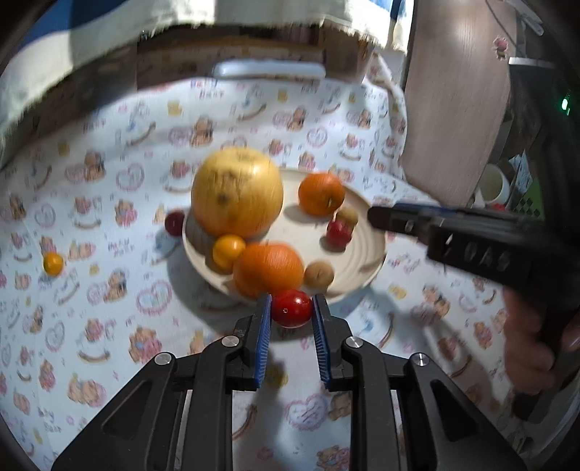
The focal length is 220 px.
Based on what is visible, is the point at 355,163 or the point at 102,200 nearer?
the point at 102,200

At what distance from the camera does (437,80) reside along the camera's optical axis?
24.9 centimetres

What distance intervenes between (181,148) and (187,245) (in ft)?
0.399

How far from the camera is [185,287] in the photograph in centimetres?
17.5

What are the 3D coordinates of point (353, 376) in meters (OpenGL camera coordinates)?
(0.022, -0.046, -0.064)

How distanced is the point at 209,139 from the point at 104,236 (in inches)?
6.86

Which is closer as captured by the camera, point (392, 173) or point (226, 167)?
point (226, 167)

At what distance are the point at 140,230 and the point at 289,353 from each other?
20.9cm

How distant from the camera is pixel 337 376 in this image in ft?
0.210

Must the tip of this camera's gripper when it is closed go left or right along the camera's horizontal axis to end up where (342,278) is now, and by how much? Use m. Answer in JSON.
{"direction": "right", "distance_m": 0.047}

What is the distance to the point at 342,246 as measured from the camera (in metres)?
0.218

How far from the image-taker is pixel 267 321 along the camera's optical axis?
0.097 m

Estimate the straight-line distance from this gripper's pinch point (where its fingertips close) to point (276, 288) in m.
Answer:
0.011

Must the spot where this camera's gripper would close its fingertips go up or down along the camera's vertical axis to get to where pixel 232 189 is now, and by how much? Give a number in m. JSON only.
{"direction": "up", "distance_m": 0.075}

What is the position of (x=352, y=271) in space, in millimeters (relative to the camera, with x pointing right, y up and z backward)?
(58, -27, -194)

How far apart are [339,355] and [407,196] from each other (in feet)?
1.168

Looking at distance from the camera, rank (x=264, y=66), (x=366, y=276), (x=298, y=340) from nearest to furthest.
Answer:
(x=298, y=340)
(x=366, y=276)
(x=264, y=66)

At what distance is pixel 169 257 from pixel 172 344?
90 mm

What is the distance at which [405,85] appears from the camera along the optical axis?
1.006ft

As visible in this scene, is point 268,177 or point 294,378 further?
point 268,177

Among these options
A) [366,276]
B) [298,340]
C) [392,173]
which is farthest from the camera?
[392,173]

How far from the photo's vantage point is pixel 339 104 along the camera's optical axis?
291 mm

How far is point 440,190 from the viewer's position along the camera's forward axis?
343 millimetres

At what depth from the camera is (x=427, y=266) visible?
213 mm

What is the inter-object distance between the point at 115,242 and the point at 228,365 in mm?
227

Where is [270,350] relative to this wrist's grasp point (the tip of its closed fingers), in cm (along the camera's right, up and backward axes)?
(-1.3, -4.3, -1.5)

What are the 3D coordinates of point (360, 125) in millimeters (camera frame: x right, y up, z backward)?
(120, 195, -322)
